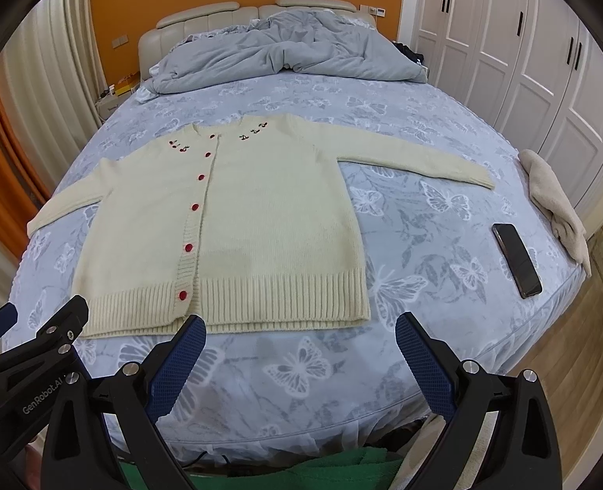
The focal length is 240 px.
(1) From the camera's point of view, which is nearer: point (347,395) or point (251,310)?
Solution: Point (347,395)
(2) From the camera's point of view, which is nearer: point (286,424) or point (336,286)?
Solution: Point (286,424)
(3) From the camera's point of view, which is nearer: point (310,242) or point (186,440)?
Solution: Point (186,440)
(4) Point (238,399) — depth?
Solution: ~22.3 cm
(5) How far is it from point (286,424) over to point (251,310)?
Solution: ~14.1 cm
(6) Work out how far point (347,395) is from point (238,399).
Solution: ~12.2 cm
